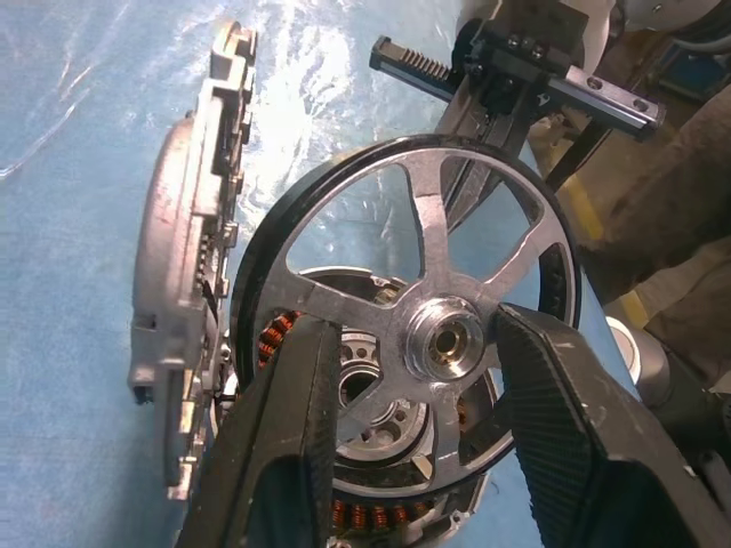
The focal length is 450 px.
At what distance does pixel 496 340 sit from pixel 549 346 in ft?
0.090

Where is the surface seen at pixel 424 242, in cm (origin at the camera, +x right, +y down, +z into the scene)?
(1.3, -0.8, 10.0)

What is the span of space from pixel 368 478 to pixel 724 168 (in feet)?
2.602

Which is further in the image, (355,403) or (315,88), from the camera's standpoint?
(315,88)

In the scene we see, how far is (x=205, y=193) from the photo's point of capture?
7.7cm

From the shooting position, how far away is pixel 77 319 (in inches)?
6.72

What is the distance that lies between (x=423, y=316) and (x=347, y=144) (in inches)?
8.32

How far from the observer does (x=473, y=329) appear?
0.102 metres

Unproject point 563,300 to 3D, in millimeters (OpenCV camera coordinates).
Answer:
(53, 7, 121)

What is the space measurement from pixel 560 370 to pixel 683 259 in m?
0.917

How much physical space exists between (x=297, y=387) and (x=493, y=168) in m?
0.067

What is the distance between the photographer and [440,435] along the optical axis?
0.113 metres

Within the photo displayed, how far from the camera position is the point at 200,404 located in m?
0.083

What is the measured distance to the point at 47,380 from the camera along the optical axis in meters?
0.154

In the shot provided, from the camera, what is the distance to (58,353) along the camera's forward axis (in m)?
0.161

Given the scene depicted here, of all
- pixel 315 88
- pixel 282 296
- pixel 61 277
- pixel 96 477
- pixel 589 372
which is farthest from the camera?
pixel 315 88

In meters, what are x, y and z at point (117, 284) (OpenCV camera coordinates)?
(-0.102, 0.003, 0.184)

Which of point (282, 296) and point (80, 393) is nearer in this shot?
point (282, 296)

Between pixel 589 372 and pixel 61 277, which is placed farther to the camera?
pixel 61 277

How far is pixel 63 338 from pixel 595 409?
0.176 m

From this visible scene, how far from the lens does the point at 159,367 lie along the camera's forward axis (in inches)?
2.80

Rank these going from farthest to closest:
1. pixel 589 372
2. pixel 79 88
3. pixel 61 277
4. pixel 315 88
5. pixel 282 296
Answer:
pixel 315 88 > pixel 79 88 > pixel 61 277 > pixel 282 296 > pixel 589 372

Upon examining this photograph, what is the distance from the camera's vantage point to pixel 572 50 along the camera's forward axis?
16.3 centimetres
